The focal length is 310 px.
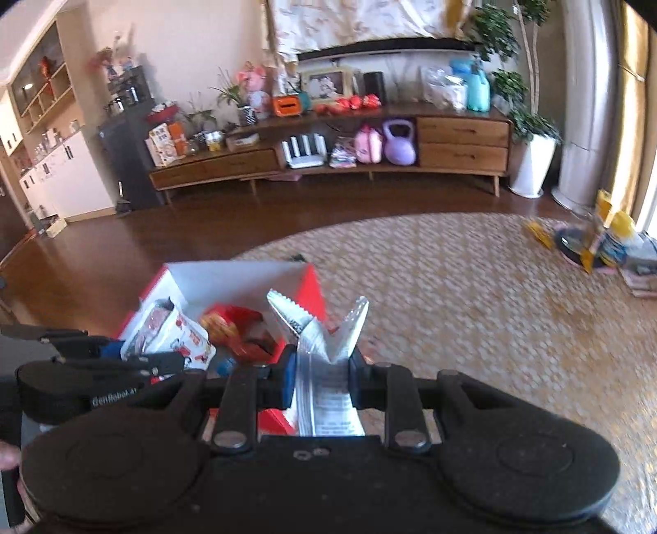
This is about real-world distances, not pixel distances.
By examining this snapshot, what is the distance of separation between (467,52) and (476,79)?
202 millimetres

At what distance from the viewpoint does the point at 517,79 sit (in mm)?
1125

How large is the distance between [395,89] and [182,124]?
63.61 inches

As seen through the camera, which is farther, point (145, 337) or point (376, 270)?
point (376, 270)

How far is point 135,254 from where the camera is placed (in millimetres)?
1833

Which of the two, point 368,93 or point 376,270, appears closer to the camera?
point 376,270

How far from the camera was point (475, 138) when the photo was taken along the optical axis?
1325 millimetres

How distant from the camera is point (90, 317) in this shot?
1456 mm

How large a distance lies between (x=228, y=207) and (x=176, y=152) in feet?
2.335

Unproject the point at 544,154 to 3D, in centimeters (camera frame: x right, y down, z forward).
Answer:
(121.2, -68.7, 123.4)

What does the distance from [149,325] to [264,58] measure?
1.912 metres

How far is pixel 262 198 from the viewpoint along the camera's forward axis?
6.430 feet

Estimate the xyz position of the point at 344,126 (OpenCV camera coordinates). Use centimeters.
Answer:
(14.2, -97.4, 175.5)

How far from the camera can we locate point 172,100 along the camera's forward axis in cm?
193.3

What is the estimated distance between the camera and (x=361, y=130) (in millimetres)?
1586

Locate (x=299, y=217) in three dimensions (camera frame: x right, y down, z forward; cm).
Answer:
(-12.5, -35.7, 169.8)

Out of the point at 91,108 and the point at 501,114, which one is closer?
the point at 501,114

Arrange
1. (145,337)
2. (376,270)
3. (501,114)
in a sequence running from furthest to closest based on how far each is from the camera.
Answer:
(501,114) → (376,270) → (145,337)

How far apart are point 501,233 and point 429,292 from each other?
0.239m

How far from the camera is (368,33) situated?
1233mm

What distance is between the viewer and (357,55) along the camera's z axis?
1457 millimetres

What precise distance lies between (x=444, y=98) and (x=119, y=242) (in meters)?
2.442

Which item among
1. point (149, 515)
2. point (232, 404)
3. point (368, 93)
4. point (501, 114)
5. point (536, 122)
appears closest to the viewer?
point (149, 515)
